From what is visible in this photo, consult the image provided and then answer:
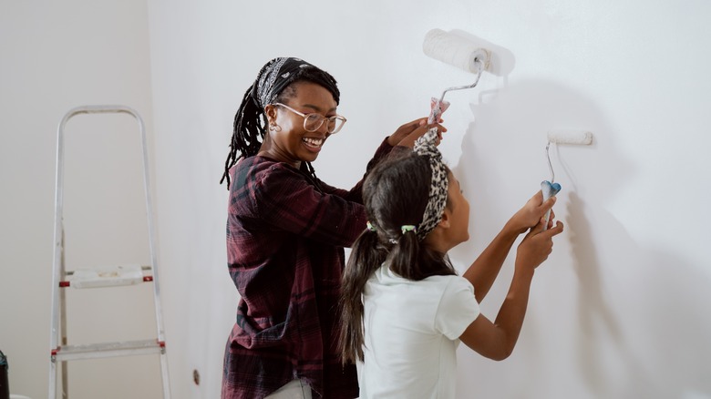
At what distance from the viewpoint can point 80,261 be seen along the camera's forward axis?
2.93 meters

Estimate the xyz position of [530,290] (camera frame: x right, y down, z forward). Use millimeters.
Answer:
(323, 168, 1357)

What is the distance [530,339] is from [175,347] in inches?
77.7

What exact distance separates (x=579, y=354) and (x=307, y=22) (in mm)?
1093

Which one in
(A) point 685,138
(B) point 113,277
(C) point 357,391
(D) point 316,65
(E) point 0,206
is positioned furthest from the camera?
(E) point 0,206

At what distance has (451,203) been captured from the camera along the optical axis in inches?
46.9

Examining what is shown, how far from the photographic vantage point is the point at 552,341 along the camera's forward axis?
1344 mm

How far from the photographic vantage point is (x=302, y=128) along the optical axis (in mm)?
1454

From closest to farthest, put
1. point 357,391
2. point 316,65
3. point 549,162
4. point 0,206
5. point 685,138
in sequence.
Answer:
1. point 685,138
2. point 549,162
3. point 357,391
4. point 316,65
5. point 0,206

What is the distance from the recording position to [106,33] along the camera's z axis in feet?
9.45

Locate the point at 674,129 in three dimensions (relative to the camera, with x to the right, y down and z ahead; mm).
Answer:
(473, -103, 1087)

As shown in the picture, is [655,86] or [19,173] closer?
[655,86]

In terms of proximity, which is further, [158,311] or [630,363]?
[158,311]

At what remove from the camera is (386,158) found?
1.40 meters

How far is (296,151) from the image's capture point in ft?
4.88

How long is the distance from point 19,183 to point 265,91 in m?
1.71

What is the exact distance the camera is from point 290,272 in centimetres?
150

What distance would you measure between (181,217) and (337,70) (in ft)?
4.03

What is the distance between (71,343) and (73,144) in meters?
0.80

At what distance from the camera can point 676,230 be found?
43.6 inches

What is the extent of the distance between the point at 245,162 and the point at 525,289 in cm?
60

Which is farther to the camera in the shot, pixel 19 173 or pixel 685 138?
pixel 19 173

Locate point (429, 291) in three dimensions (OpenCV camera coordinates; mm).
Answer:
(115, 143, 1137)
